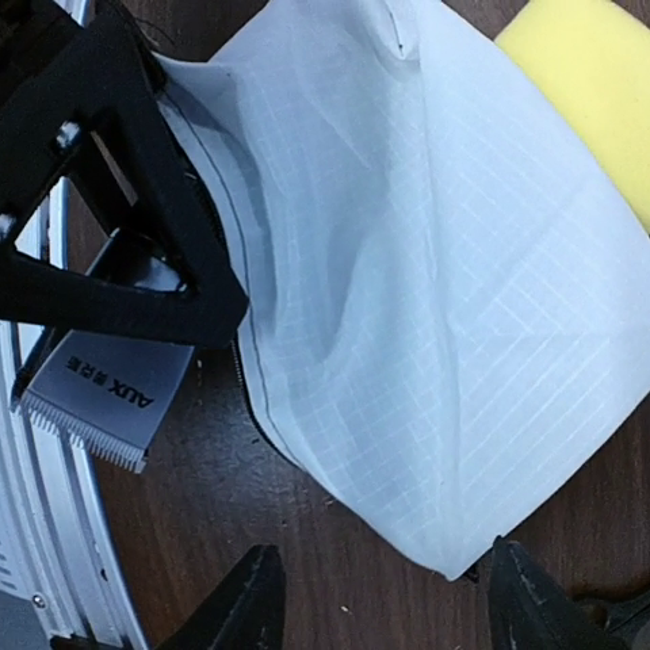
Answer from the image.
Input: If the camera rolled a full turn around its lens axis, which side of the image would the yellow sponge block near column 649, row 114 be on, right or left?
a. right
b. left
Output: a. right
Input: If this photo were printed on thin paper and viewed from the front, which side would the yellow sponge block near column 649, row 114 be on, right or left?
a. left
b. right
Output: b. right
